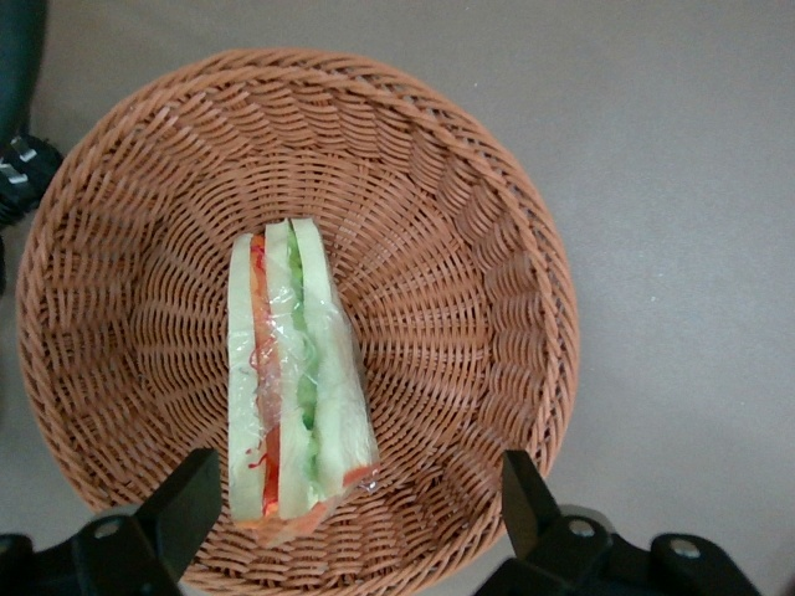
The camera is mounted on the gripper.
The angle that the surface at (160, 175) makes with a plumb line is 27°.
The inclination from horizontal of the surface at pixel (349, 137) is 63°.
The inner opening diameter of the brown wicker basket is 266 mm.
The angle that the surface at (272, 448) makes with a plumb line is 53°.
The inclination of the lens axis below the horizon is 81°.
